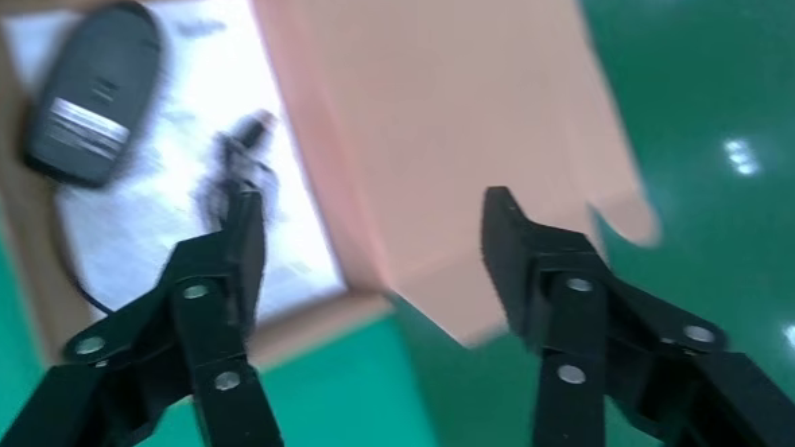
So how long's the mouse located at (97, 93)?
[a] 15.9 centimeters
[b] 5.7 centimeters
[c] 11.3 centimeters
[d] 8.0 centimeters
c
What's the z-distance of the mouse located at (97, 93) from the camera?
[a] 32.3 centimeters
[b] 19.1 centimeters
a
